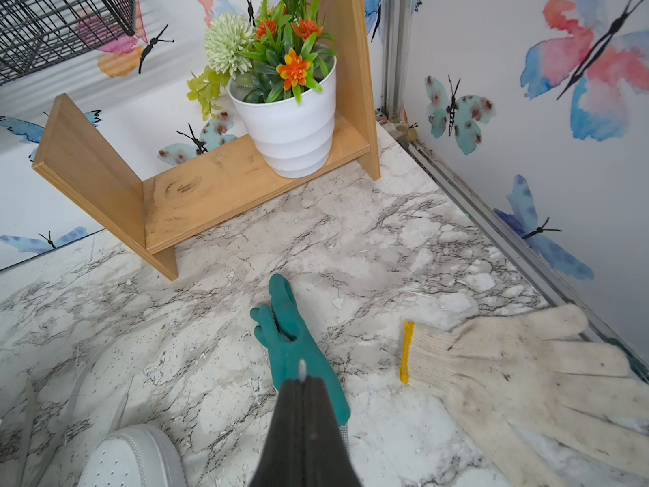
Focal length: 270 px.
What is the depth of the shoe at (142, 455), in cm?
25.4
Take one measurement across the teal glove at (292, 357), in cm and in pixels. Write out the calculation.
Actual size ≈ 5.4 cm
Edge pixels: (271, 369), (317, 345)
Size in the image = √((317 - 271)² + (369 - 345)²) = 52 px
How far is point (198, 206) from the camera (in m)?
0.393
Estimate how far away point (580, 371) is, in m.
0.261
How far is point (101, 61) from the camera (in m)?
0.382
